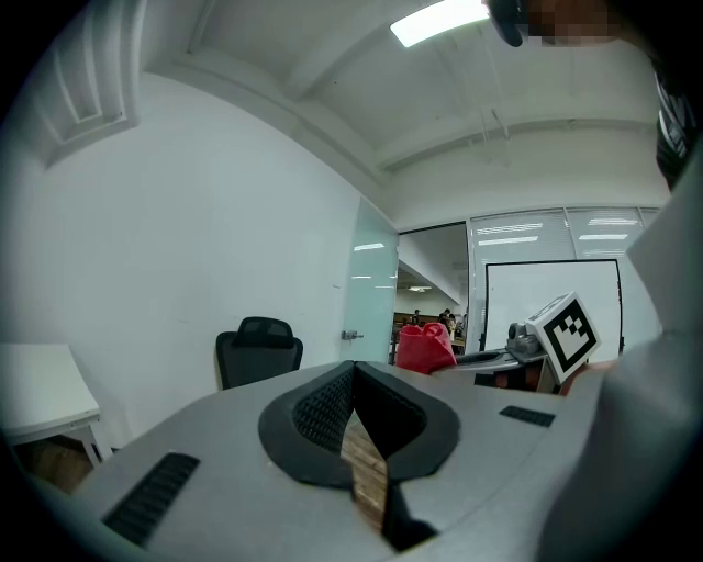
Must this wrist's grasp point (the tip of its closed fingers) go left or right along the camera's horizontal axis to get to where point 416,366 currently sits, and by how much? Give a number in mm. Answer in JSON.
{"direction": "right", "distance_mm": 68}

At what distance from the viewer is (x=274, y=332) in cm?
91.8

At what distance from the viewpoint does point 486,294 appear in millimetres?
1152

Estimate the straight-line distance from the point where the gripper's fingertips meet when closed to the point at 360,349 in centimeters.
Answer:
156.5

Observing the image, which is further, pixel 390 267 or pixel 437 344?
pixel 390 267

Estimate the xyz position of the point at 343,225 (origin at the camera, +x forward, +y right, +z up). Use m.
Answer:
(1.565, -0.089, 0.536)

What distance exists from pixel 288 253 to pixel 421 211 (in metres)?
1.809

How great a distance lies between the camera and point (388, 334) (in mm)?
1928

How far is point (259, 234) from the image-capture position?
100.1cm

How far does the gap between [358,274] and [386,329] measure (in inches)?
30.39

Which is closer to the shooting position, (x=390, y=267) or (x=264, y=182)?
(x=264, y=182)

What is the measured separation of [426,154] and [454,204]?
1009 millimetres

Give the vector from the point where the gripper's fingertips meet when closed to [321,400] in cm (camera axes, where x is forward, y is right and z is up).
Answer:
(-4.2, -2.3, -0.3)

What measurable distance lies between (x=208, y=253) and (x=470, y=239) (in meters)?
2.316

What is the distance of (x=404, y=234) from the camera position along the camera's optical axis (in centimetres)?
223.6

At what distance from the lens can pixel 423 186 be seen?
6.829 ft

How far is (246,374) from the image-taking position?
0.785 m

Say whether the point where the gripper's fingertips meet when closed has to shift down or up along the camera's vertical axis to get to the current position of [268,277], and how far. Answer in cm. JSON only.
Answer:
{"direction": "up", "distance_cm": 7.6}

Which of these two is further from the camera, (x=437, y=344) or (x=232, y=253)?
(x=232, y=253)

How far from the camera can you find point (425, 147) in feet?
5.772

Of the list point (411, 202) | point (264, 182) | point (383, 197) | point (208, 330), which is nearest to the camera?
point (208, 330)

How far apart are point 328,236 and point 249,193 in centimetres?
71.8

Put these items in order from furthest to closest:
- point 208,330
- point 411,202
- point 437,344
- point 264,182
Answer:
point 411,202 > point 264,182 > point 208,330 > point 437,344

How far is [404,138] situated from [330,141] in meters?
1.069

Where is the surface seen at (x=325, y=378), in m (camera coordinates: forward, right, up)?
(0.080, -0.014, -0.052)

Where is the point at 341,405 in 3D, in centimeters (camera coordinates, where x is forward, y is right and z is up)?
(8.1, -0.6, -7.1)

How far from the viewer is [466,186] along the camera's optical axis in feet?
5.474
